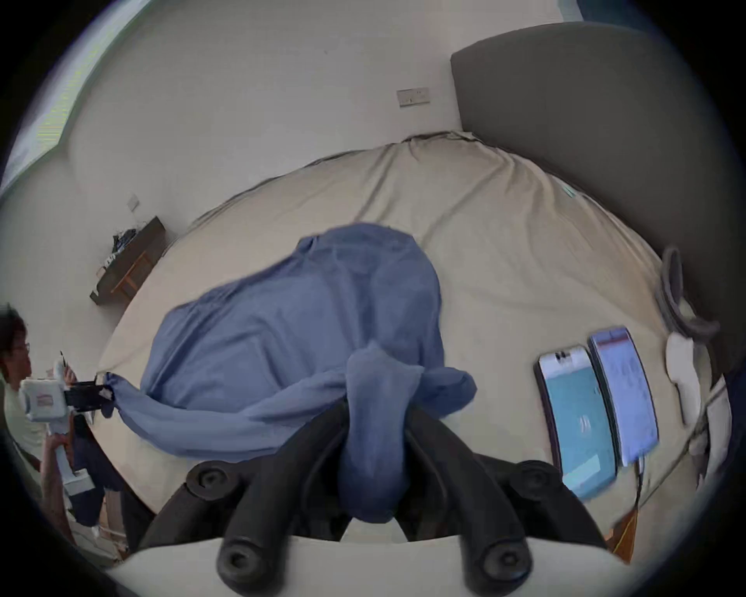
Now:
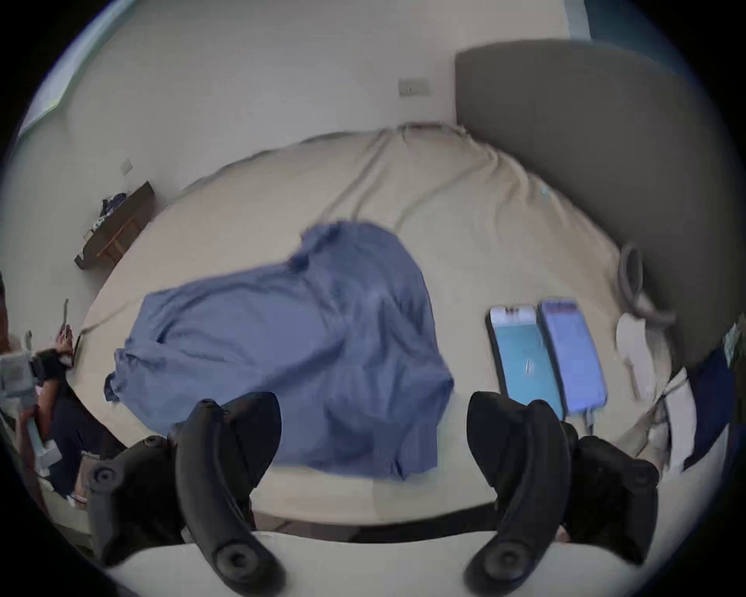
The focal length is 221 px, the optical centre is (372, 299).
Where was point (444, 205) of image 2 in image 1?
[468, 225]
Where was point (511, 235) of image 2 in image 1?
[548, 254]
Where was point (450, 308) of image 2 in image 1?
[492, 358]
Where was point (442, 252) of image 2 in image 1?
[475, 285]
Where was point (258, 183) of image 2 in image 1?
[263, 213]
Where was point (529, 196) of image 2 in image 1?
[556, 203]
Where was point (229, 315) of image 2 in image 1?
[235, 374]
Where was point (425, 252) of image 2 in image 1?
[456, 287]
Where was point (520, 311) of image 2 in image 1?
[573, 354]
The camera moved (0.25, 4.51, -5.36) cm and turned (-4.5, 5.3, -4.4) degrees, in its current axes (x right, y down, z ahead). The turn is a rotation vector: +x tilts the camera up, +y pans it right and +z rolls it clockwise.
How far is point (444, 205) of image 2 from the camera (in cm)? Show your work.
In image 1: (468, 225)
Lens distortion: too large to triangulate
Depth ≈ 43.3 cm
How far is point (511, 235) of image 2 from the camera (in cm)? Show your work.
In image 1: (548, 254)
Lens distortion: too large to triangulate
Depth ≈ 35.7 cm
